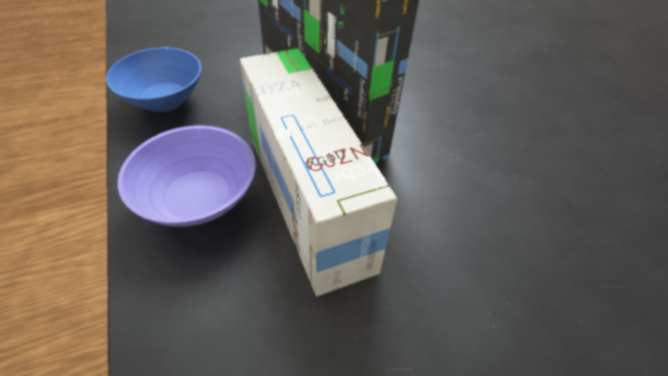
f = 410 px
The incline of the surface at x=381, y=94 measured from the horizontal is 90 degrees.
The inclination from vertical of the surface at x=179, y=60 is 29 degrees.
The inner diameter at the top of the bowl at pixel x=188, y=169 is 9.1 centimetres.
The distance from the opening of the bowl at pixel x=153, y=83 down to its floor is 2.8 centimetres.
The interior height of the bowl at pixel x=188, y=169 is 2.8 centimetres.
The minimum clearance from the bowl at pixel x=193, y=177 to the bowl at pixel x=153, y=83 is 4.8 centimetres.
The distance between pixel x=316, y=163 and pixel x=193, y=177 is 14.1 centimetres.
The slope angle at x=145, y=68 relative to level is 55 degrees.
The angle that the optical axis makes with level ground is 49 degrees.
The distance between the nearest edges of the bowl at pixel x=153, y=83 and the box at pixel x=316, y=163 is 6.7 centimetres.
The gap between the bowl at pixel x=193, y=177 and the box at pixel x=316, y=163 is 0.9 centimetres.
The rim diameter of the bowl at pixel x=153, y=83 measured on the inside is 8.2 centimetres.
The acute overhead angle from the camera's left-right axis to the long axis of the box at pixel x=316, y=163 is 68 degrees.
